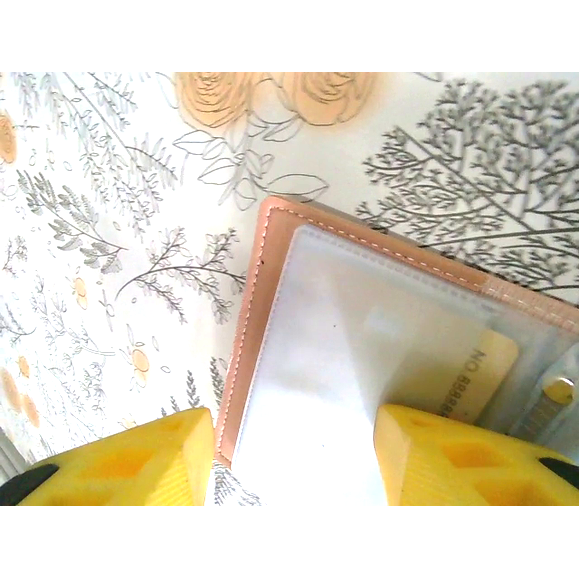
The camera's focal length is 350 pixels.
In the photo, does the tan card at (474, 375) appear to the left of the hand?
No

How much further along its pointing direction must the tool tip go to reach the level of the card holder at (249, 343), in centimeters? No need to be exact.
3

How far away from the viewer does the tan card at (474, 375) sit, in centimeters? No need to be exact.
8

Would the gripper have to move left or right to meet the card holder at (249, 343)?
left

